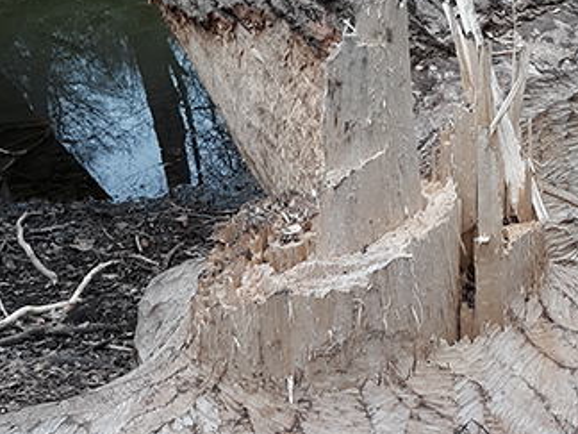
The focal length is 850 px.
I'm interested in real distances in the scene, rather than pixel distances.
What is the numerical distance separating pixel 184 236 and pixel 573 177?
195cm

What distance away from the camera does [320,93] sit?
1.62 m

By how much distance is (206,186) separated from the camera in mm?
3849

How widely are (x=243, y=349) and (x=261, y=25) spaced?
3.36 feet

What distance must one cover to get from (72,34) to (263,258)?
18.3 ft

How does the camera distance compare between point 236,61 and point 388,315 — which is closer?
point 388,315

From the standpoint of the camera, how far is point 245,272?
1.03 meters

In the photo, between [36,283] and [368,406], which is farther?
[36,283]

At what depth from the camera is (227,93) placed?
201 cm

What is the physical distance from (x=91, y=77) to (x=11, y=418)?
4582mm

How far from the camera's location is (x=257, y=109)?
1846 mm

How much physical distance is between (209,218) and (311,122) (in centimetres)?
181

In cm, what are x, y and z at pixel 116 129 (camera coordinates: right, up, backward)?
(-92, 47, -476)

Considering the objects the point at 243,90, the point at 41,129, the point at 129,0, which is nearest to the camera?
the point at 243,90

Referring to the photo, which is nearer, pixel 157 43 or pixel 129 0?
pixel 157 43

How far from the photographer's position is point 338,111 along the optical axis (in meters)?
1.01

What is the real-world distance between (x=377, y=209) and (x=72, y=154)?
11.7 feet

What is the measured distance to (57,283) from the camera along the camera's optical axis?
289 centimetres

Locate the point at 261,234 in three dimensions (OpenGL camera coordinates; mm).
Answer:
(-33, -22, -1071)

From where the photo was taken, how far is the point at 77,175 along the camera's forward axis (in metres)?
4.14

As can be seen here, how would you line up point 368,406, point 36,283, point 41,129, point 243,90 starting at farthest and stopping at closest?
point 41,129
point 36,283
point 243,90
point 368,406

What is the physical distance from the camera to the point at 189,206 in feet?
11.7

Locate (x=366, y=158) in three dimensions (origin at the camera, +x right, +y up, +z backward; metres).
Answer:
(0.09, 0.07, -1.02)
